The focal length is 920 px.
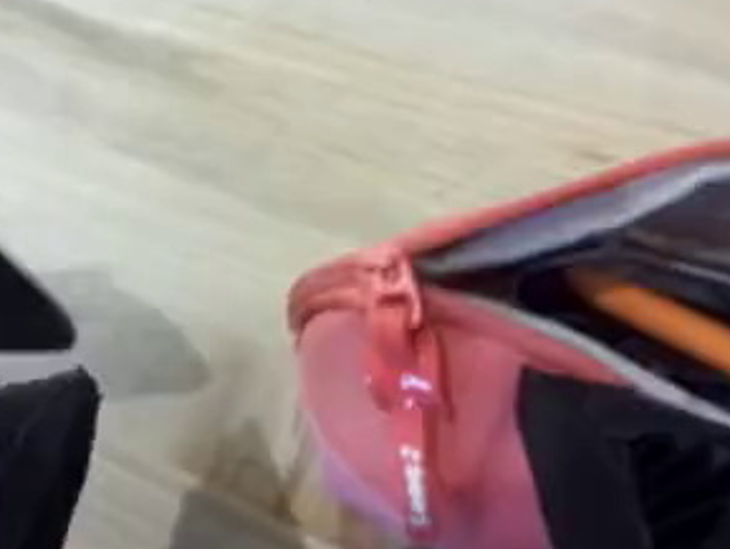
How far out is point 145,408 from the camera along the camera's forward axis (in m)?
0.306

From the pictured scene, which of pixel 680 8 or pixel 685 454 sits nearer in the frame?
pixel 685 454

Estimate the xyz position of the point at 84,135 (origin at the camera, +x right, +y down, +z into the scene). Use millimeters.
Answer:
(-106, -52, 346)

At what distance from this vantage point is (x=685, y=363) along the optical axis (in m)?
0.242

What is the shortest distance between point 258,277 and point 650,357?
131 millimetres

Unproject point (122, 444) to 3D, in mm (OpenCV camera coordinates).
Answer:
(-82, 57, 304)

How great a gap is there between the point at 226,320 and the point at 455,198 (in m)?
0.087

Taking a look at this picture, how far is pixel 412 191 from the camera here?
31.2cm

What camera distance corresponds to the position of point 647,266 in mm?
240

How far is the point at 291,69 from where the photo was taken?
1.103ft

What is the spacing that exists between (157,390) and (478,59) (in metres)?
0.157

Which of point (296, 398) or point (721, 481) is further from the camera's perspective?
point (296, 398)

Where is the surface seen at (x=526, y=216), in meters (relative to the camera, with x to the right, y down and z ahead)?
(0.039, -0.014, 0.228)

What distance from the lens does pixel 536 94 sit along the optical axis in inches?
12.36

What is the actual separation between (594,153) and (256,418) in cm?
13.8

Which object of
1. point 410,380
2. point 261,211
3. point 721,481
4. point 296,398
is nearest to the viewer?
point 721,481

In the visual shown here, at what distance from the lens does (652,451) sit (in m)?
0.149

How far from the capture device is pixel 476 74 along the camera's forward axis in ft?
1.052

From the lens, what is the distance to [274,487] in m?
0.290

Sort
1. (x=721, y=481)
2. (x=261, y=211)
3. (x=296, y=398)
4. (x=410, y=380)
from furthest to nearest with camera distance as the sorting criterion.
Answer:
(x=261, y=211)
(x=296, y=398)
(x=410, y=380)
(x=721, y=481)

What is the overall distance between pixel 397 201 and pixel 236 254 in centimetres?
5.8

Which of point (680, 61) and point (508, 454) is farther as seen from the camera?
point (680, 61)
